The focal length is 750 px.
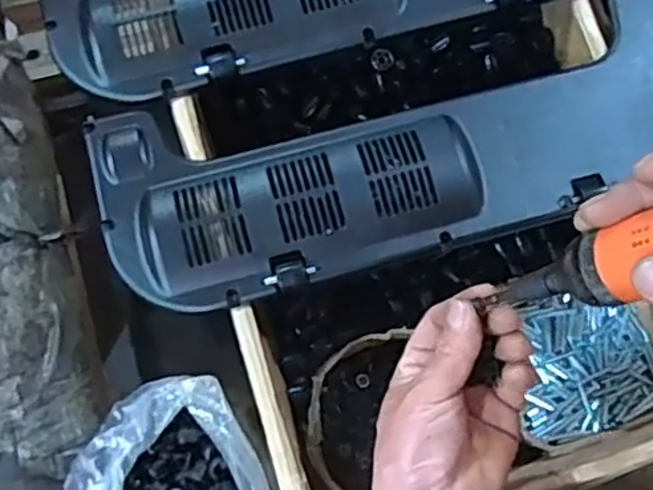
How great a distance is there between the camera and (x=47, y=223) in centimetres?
59.9

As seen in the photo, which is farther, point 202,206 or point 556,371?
point 556,371

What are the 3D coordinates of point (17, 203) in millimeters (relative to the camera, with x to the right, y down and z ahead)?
(-233, -31, 582)

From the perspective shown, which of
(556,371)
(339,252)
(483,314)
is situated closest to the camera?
(483,314)

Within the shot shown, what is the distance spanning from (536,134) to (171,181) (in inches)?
11.02

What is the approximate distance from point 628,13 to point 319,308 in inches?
14.62

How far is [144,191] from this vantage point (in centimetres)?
56.6

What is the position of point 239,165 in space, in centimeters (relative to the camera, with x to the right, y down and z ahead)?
(-6.4, -5.9, 56.2)

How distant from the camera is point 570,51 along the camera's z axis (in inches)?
25.51

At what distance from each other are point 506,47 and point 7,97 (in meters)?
0.430

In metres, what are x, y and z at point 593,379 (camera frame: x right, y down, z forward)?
(0.233, 0.117, 0.651)

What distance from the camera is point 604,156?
566mm

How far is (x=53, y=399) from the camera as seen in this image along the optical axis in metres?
0.561

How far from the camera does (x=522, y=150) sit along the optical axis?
0.572 metres

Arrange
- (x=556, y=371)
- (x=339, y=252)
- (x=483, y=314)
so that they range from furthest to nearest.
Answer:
(x=556, y=371)
(x=339, y=252)
(x=483, y=314)

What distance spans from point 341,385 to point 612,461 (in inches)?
9.44

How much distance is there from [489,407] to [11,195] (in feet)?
1.257

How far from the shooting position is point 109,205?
22.29 inches

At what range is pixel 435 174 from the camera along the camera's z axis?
555mm

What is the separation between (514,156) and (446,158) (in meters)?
0.055

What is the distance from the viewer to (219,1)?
584mm

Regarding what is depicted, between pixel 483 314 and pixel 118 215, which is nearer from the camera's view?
pixel 483 314
